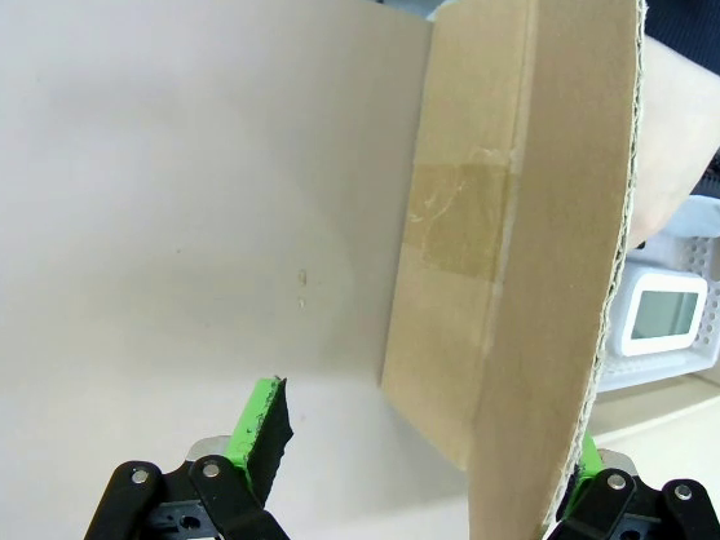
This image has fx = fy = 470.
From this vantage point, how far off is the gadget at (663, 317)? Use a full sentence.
The camera is separated from the gadget at (663, 317) by 33.6 cm.
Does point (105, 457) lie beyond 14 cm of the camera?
yes
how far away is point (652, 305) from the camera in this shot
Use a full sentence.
From the lens, point (652, 305) is about 32.8 cm away.
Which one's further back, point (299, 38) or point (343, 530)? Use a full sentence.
Of point (299, 38) and point (343, 530), the camera is farther from point (343, 530).
